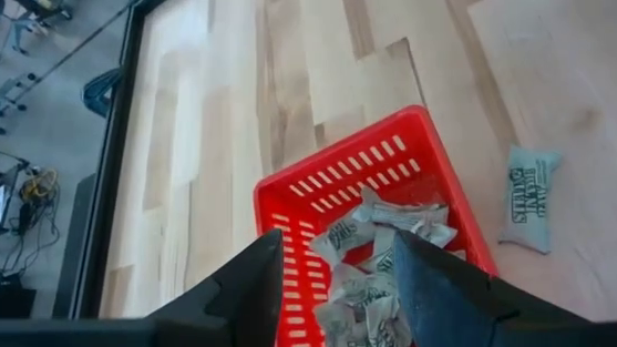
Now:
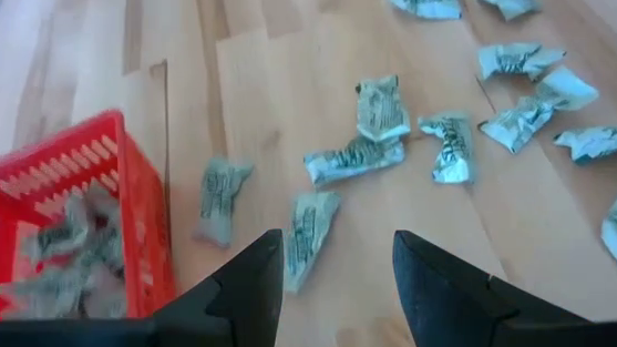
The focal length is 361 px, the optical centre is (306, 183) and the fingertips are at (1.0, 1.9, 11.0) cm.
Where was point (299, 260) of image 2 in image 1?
out of view
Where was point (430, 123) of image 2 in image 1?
out of view
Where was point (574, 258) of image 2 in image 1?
out of view
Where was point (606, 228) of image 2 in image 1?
out of view
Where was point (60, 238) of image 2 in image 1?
[347, 238]
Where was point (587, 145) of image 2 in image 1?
out of view
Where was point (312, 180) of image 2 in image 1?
out of view
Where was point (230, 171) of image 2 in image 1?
[540, 164]
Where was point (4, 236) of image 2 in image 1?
[295, 236]
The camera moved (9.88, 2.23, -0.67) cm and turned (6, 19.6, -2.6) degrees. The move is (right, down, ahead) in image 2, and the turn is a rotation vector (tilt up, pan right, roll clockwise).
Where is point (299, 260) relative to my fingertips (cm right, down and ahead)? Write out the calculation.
Same point in image 1: out of view, so can't triangulate
Estimated depth ≈ 19.2 cm
Right of the camera = (x - centre x) × depth / focal length = (299 - 306) × 19.2 / 361 = -0.4 cm
Down from the camera = (y - centre y) × depth / focal length = (260 - 183) × 19.2 / 361 = 4.1 cm
Offset = (right, down, depth) - fingertips = (-0.4, 4.1, 19.2) - (1.0, 1.9, 11.0) = (-1.4, 2.2, 8.2) cm
Between the fingers? no
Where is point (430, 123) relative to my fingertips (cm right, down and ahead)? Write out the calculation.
Same point in image 1: out of view, so can't triangulate
Estimated depth ≈ 20.8 cm
Right of the camera = (x - centre x) × depth / focal length = (430 - 306) × 20.8 / 361 = 7.1 cm
Down from the camera = (y - centre y) × depth / focal length = (123 - 183) × 20.8 / 361 = -3.5 cm
Offset = (right, down, depth) - fingertips = (7.1, -3.5, 20.8) - (1.0, 1.9, 11.0) = (6.1, -5.4, 9.8) cm
Between the fingers? no
